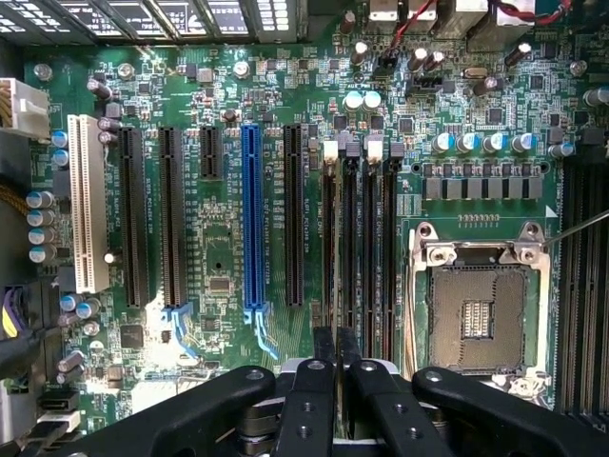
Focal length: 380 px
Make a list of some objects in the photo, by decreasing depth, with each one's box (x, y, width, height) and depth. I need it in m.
black memory slot: [558, 168, 26, 244], 0.194 m
black memory slot: [580, 170, 23, 241], 0.192 m
black memory slot: [341, 159, 17, 169], 0.192 m
black memory slot: [322, 167, 13, 159], 0.188 m
black memory slot: [382, 161, 17, 201], 0.188 m
black expansion slot: [284, 125, 20, 182], 0.188 m
black memory slot: [362, 166, 15, 192], 0.186 m
green motherboard: [26, 24, 583, 408], 0.185 m
blue expansion slot: [241, 125, 37, 235], 0.184 m
black expansion slot: [118, 127, 33, 181], 0.182 m
black expansion slot: [199, 127, 24, 53], 0.180 m
black expansion slot: [159, 128, 28, 180], 0.180 m
white expansion slot: [68, 115, 41, 178], 0.174 m

